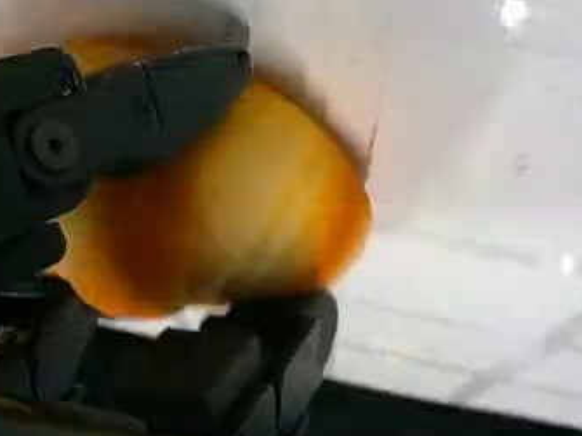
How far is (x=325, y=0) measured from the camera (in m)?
0.121

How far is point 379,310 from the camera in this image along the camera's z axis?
29.0 cm

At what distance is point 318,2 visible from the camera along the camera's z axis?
122mm

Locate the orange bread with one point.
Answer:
(233, 216)

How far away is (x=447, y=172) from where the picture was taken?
16.7 centimetres

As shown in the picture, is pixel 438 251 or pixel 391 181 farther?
pixel 438 251

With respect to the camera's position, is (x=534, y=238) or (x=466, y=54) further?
(x=534, y=238)

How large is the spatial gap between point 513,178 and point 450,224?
35mm

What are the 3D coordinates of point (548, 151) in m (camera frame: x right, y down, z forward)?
(0.052, -0.013, 0.149)

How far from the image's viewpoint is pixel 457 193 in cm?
17.6

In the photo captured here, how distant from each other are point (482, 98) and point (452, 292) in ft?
0.400

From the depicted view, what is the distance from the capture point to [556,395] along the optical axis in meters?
0.357

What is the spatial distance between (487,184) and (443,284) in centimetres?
7.9

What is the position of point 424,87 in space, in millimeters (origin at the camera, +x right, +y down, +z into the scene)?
(25, -25, 138)

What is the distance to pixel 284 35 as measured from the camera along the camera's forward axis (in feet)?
0.435

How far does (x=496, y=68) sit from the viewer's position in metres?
0.128

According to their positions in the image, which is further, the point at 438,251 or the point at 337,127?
the point at 438,251
